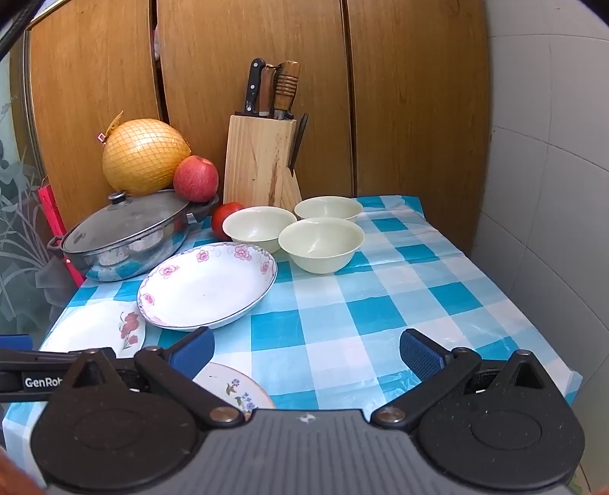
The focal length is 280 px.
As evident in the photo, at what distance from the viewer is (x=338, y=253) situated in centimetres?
41.2

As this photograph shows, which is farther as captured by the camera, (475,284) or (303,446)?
(475,284)

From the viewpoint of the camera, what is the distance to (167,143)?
416 millimetres

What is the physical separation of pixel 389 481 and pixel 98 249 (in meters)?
0.44

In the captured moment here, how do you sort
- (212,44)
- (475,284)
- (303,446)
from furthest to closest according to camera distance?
(212,44)
(475,284)
(303,446)

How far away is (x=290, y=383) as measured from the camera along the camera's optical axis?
24.0 centimetres

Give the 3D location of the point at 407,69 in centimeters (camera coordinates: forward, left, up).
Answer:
(47.0, -21.2, 41.2)

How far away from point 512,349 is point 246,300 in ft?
1.02

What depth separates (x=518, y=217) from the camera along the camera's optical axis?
53.5 cm

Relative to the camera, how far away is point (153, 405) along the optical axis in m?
0.05

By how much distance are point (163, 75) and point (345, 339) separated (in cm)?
57.0

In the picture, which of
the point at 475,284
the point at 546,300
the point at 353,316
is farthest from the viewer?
the point at 546,300

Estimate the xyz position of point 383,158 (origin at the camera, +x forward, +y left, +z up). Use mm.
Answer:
(579, -167, 232)

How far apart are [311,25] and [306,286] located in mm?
495

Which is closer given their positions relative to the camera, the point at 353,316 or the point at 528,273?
the point at 353,316

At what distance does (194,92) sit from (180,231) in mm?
282

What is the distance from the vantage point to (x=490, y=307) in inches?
11.78

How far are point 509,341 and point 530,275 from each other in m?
0.41

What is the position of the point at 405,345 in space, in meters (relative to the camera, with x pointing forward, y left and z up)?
(0.124, -0.046, -0.038)

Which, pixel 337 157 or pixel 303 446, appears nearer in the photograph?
pixel 303 446

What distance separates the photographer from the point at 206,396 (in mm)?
61

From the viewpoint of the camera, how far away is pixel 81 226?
39.2 centimetres

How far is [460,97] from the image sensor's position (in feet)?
1.67
